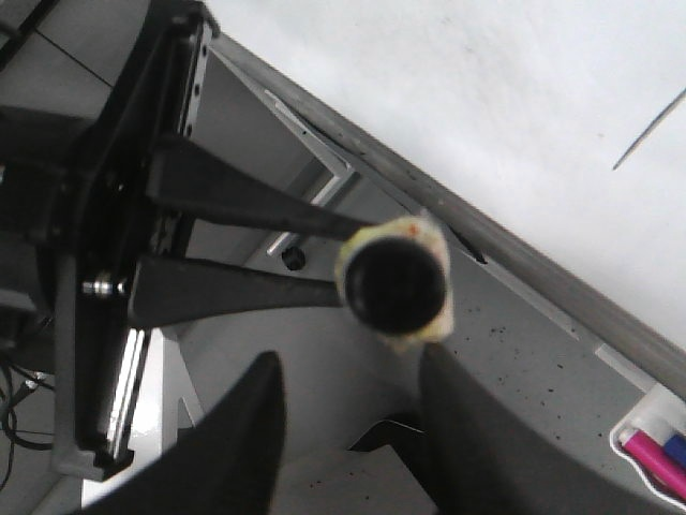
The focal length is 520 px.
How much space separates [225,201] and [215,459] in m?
0.100

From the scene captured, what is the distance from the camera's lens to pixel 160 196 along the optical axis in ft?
0.531

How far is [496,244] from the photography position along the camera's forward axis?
0.275 metres

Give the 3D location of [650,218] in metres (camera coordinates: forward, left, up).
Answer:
(0.207, -0.118, 0.011)

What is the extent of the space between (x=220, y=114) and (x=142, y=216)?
1015 mm

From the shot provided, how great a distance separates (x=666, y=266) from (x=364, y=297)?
0.490ft

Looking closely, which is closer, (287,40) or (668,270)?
(668,270)

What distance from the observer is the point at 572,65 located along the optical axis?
211 millimetres

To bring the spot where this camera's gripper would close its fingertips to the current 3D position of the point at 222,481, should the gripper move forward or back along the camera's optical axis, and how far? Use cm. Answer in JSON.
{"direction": "back", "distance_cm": 4.9}

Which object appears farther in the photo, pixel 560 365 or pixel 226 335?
pixel 226 335

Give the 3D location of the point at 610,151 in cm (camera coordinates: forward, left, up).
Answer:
(21.0, -10.5, 3.8)

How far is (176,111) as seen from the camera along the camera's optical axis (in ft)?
0.603

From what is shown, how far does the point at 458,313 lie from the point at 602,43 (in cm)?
99.2

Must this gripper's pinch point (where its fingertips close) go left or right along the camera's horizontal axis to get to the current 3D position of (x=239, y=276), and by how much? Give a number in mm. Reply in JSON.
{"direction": "left", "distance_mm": 36}

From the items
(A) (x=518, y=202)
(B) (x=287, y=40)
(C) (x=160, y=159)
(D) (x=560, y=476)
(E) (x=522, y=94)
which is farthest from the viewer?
(B) (x=287, y=40)

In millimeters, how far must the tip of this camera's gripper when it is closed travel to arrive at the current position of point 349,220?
55

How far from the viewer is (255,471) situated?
0.089 metres

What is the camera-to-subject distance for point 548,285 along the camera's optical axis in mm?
257

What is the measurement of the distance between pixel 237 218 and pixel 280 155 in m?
1.159

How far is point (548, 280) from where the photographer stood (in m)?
0.257

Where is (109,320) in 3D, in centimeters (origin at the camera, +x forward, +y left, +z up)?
(17.2, 7.7, -2.4)

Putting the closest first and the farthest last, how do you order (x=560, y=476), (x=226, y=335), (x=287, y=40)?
(x=560, y=476) → (x=287, y=40) → (x=226, y=335)

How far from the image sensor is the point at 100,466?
0.173 m

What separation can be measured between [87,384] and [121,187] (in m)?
0.064

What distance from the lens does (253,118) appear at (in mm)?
1179

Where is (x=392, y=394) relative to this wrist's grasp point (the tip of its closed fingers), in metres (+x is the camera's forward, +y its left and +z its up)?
(1.038, -0.099, -0.293)

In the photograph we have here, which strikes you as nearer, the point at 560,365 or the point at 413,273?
the point at 413,273
